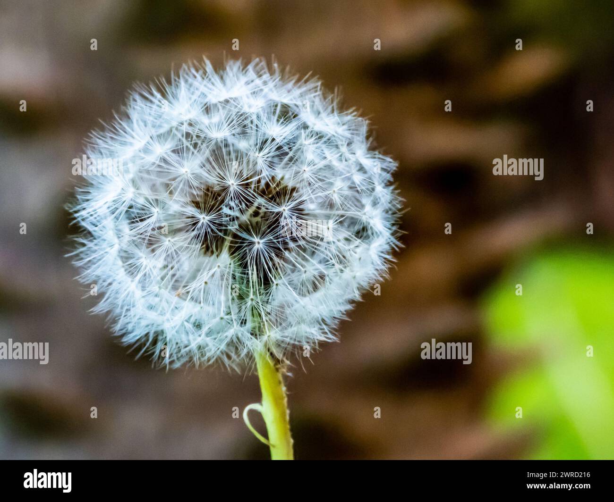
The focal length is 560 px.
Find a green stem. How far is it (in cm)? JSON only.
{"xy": [275, 408], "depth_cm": 7.6}
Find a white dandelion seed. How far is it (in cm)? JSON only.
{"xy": [233, 214], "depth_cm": 6.6}
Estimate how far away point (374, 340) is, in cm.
8.0
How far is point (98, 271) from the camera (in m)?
0.076
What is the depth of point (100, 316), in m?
0.078
